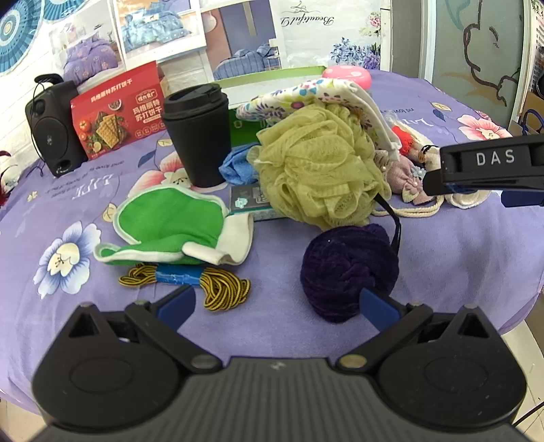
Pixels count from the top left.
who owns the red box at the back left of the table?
can't tell from the photo

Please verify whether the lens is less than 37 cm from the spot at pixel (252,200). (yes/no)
Yes

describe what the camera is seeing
A cluttered table with a floral cloth holds crumpled fabrics, a dark round bundle, a black cylinder and a red box, with black gripper parts in the foreground.

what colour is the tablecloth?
light purple with flowers

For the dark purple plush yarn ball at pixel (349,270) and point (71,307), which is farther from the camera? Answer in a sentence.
Checking the dark purple plush yarn ball at pixel (349,270) against point (71,307), the farther from the camera turns out to be point (71,307).

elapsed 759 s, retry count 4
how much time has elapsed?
759 s

